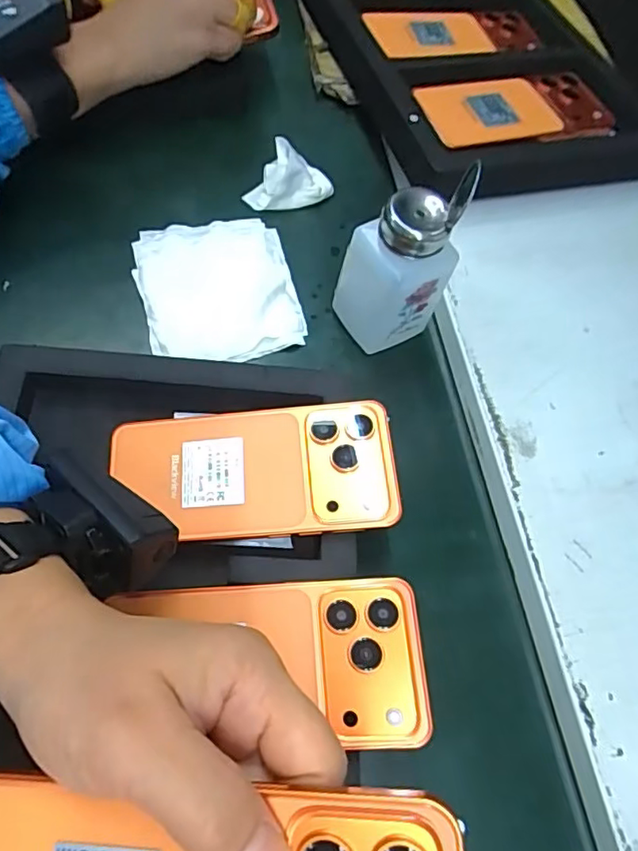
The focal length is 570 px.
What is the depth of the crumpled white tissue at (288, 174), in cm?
44.2
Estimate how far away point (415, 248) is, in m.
0.338
